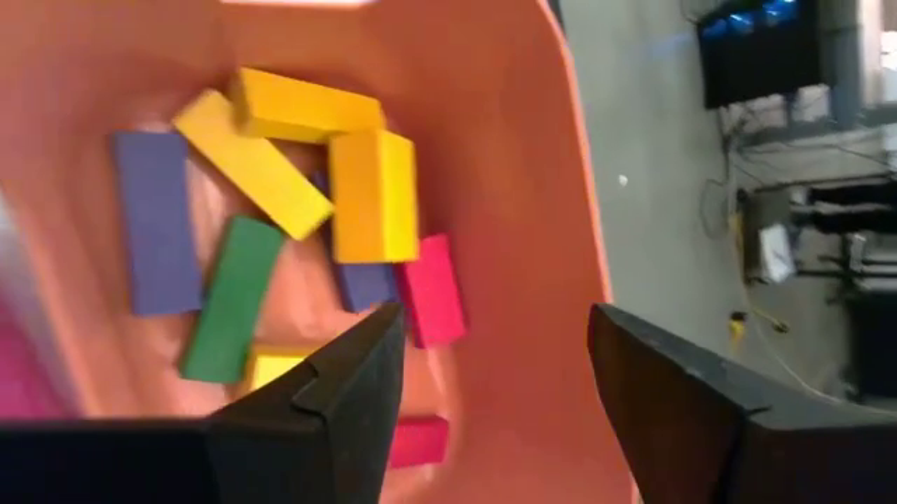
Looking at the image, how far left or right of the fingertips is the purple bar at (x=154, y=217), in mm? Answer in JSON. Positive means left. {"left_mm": 134}
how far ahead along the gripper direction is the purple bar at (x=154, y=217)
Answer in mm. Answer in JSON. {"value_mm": 91}
